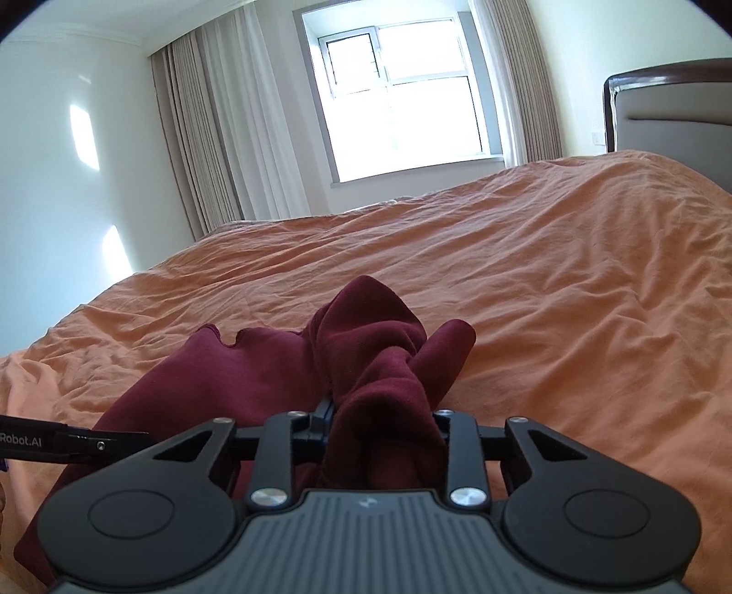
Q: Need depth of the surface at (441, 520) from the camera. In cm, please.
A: From the lens, the surface at (441, 520) is about 5.1 centimetres away.
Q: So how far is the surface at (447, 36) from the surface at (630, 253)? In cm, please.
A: In the real scene, the surface at (447, 36) and the surface at (630, 253) are separated by 351.2 centimetres, point to point.
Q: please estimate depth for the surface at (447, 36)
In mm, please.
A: In this image, the depth of the surface at (447, 36) is roughly 2456 millimetres.
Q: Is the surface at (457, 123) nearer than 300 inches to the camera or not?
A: Yes.
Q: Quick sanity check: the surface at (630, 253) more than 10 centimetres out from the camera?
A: Yes.
